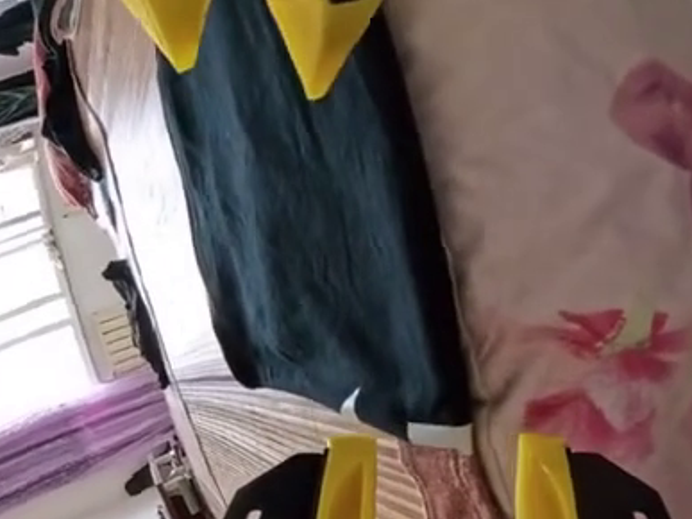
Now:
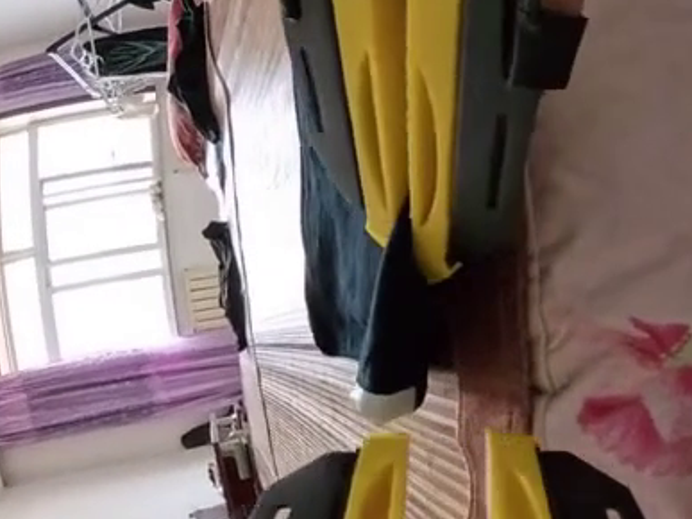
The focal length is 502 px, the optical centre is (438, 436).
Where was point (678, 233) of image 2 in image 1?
[595, 213]
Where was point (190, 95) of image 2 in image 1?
[66, 138]
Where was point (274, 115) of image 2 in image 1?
[151, 145]
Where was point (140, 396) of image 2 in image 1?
[74, 452]
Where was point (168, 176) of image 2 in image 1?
[59, 222]
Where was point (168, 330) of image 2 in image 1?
[88, 379]
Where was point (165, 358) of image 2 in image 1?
[91, 408]
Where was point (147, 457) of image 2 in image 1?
[94, 512]
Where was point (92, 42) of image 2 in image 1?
out of view
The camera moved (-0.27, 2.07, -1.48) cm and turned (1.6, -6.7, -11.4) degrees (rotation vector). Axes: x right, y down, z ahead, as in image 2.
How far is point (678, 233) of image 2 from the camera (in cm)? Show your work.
Match in image 1: (595, 213)
Lens distortion: too large to triangulate
Depth by eye ≈ 21.3 cm
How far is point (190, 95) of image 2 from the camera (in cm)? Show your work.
Match in image 1: (66, 138)
Lens distortion: too large to triangulate
Depth by eye ≈ 123.5 cm
